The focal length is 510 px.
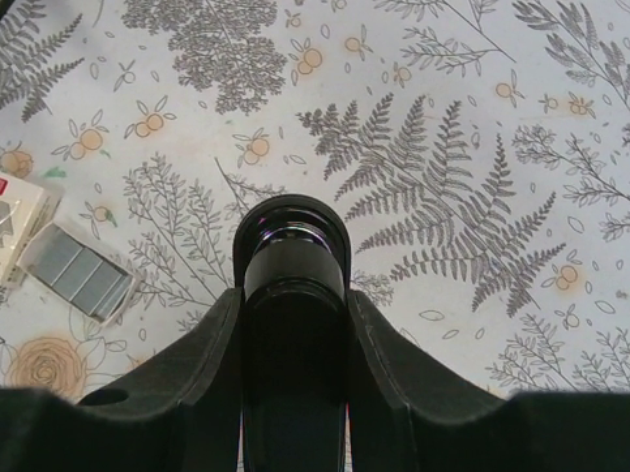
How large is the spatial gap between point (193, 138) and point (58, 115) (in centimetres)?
7.9

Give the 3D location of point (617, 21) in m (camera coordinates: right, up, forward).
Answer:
(0.173, 0.123, 0.294)

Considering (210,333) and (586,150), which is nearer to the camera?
(210,333)

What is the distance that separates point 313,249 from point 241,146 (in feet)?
0.500

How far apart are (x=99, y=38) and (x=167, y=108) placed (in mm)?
60

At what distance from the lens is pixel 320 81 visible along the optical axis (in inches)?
11.31

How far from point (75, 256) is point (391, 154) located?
0.175 m

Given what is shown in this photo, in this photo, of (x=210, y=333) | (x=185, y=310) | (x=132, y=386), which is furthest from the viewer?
(x=185, y=310)

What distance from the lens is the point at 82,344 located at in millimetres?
264

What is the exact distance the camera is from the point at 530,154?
11.06 inches

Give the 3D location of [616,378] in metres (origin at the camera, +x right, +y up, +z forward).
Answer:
(0.153, -0.073, 0.262)

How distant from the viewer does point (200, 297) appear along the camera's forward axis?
0.268 metres

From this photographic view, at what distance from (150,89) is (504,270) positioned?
0.218 meters

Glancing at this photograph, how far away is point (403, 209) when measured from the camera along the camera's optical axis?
10.86 inches

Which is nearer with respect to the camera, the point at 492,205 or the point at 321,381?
the point at 321,381

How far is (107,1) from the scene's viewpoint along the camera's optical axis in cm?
29.5

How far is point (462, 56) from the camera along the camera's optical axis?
0.951 feet

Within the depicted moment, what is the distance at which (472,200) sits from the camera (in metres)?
0.277

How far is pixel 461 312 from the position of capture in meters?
0.267

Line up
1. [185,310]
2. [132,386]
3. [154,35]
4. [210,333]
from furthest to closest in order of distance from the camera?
[154,35]
[185,310]
[210,333]
[132,386]

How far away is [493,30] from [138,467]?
0.304 metres

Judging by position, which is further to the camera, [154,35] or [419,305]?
[154,35]

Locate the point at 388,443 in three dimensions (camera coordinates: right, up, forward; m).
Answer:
(0.009, -0.025, 0.061)
